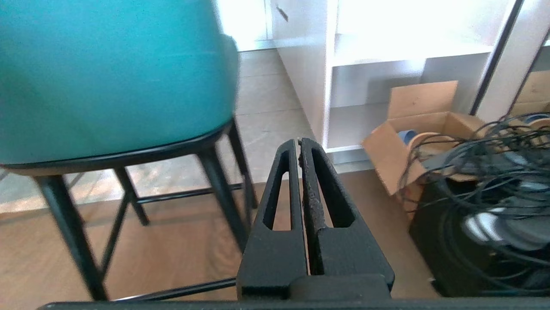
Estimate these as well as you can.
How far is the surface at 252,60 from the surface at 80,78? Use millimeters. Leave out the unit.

2181

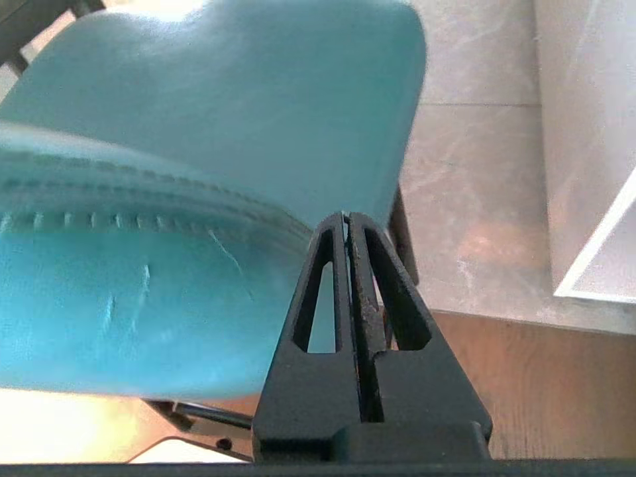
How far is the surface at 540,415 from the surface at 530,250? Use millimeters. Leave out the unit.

326

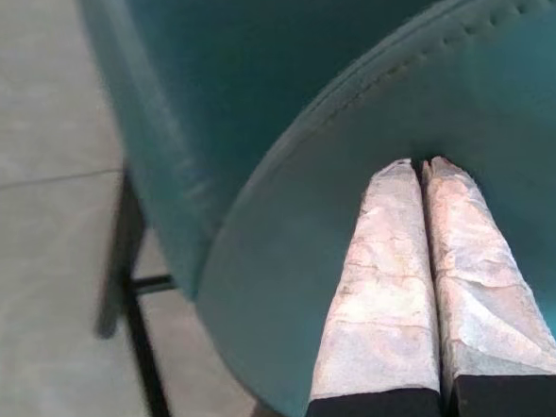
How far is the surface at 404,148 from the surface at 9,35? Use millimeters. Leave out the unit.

1255

